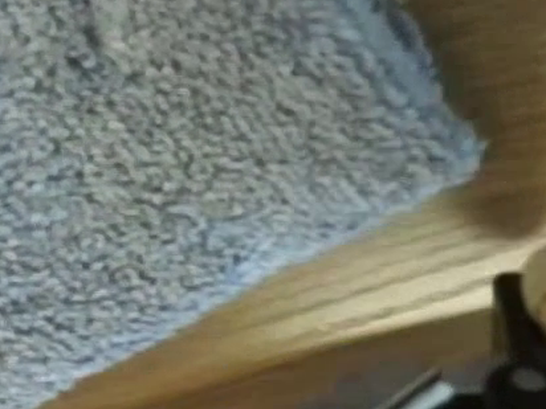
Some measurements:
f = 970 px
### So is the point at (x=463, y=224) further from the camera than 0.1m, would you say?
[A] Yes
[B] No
A

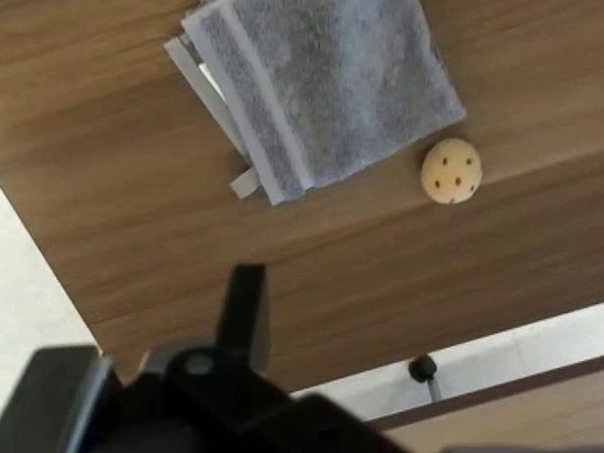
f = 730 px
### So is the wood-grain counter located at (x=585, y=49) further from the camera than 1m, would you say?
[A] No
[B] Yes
A

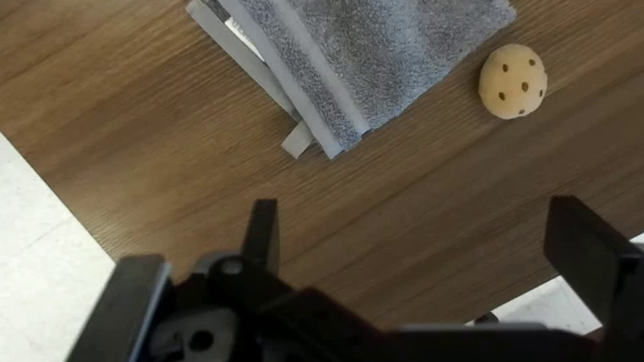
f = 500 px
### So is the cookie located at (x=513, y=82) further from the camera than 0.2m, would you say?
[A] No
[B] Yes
B

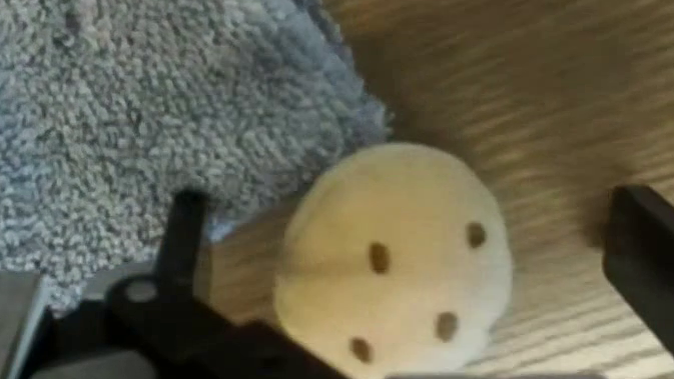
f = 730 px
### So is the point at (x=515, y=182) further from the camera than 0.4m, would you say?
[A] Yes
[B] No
B

